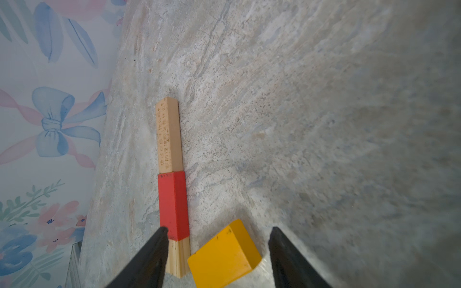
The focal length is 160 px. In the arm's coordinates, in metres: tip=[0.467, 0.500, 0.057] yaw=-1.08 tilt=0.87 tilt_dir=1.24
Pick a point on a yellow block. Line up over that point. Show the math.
Yellow block: at (224, 257)
Where the gripper would land: (250, 220)
Offset right in the picture ≈ -0.013 m
Offset up in the picture ≈ -0.022 m
Picture right, in the arm's axes = (cos(yaw), sin(yaw)) = (cos(-1.08), sin(-1.08)) = (0.471, -0.882)
Picture up, in the arm's axes = (-sin(yaw), cos(yaw)) = (0.882, 0.471)
Move = offset right · picture right + offset up · picture up = -0.013 · (0.471, -0.882) + (-0.022) · (0.882, 0.471) = (-0.026, 0.001) m
Goal = tip + move = (0.467, 0.500) + (-0.026, 0.001) = (0.441, 0.501) m
Distance to move = √((-0.026)² + 0.001²) = 0.026 m
Lined up before moving (within 0.02 m)? 0.026 ≥ 0.02, so no
